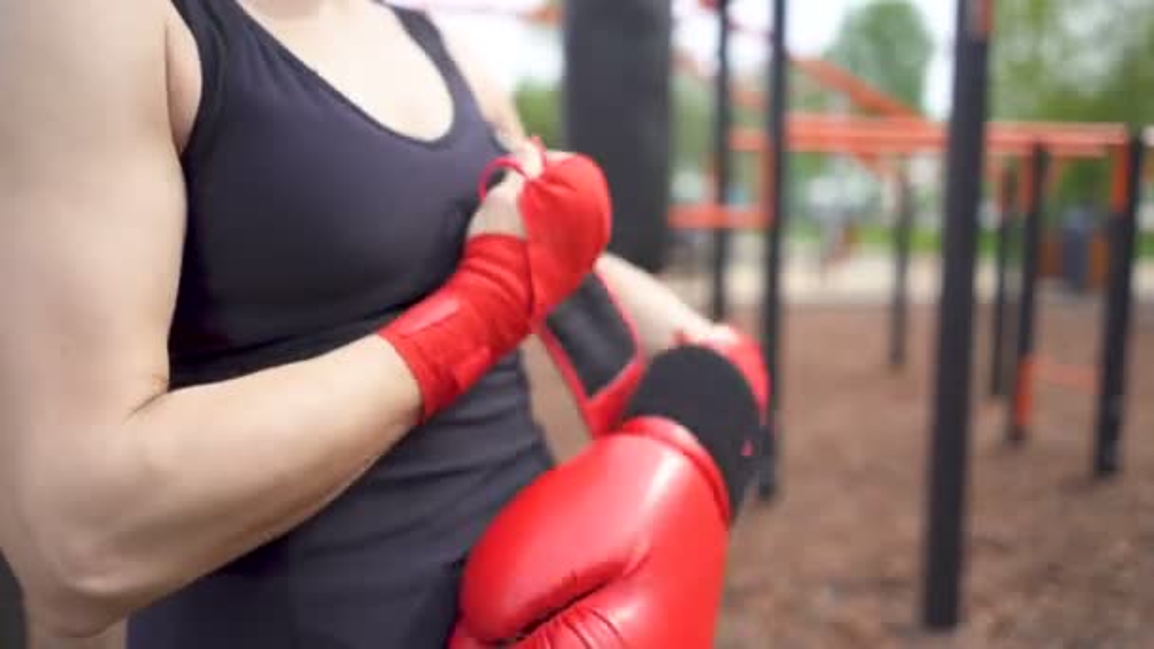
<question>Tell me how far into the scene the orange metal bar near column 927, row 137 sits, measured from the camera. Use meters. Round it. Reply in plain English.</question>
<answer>Looking through the camera, the orange metal bar near column 927, row 137 is about 4.01 meters away.</answer>
